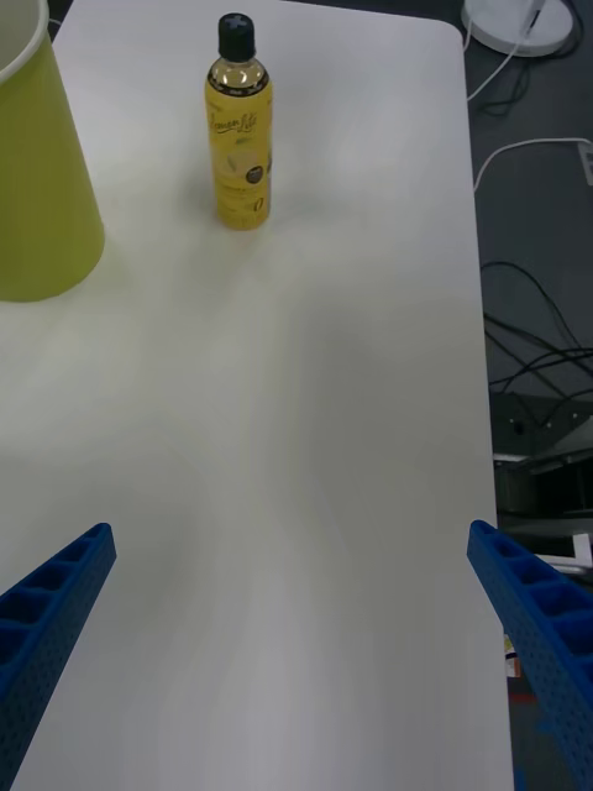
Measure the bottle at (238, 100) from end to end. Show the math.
Real span ≈ 20.7 cm
Endpoints: (238, 14), (238, 228)
Span in the image = 228 - 14 = 214 px
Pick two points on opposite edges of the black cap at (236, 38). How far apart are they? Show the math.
Real span ≈ 2.8 cm
Endpoints: (219, 38), (253, 38)
Span in the image = 253 - 219 = 34 px
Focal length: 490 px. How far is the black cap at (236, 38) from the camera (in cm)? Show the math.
Depth = focal length × real span / span in the image = 490 × 2.8 / 34 = 40.4 cm
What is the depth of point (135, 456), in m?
0.451
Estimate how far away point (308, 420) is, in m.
0.469
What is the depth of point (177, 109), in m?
0.649
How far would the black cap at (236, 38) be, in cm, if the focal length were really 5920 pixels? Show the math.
Depth = focal length × real span / span in the image = 5920 × 2.8 / 34 = 487.5 cm
